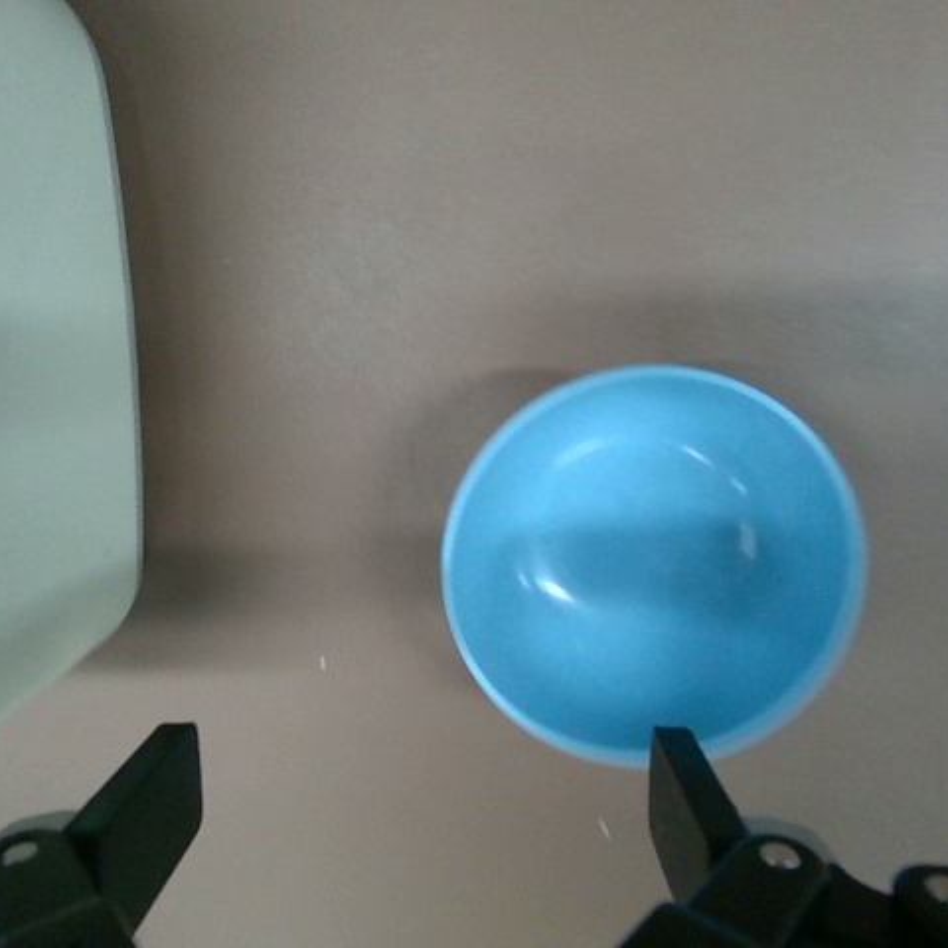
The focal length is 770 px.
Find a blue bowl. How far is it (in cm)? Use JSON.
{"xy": [652, 563], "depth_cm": 28.6}
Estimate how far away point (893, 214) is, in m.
0.268
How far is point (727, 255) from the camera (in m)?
0.273
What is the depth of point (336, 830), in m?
0.325
